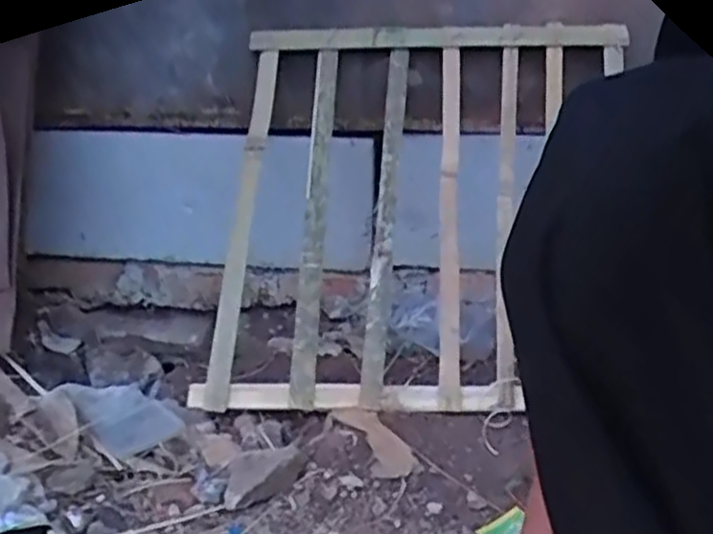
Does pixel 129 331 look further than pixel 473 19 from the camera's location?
Yes

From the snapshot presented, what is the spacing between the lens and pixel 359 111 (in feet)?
3.44

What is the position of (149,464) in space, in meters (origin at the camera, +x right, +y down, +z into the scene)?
(-0.217, 0.207, 0.778)

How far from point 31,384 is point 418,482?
48.2cm

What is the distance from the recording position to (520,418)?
2.678ft

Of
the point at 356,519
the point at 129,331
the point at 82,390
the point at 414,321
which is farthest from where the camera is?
the point at 129,331

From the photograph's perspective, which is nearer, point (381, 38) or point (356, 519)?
point (356, 519)

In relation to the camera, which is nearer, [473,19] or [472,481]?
[472,481]

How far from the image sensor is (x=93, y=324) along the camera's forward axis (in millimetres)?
1141

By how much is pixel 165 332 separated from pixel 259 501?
0.50m

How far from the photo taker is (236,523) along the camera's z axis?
67.9 cm

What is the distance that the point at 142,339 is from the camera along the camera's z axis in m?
1.14

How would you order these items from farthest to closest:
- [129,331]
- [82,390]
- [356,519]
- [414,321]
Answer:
1. [129,331]
2. [414,321]
3. [82,390]
4. [356,519]

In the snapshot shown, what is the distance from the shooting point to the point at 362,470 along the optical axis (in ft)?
2.47

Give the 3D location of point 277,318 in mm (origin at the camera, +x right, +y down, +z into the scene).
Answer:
(-122, 79, 1152)

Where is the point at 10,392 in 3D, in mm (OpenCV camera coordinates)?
(-404, 147, 866)

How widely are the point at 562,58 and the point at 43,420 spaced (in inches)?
30.34

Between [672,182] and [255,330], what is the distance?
0.97 metres

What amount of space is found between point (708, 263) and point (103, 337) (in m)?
1.04

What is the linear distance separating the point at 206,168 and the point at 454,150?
417 millimetres

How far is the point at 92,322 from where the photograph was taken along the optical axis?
3.757 ft

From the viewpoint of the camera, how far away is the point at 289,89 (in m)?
1.03

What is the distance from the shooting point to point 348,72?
102.3 cm
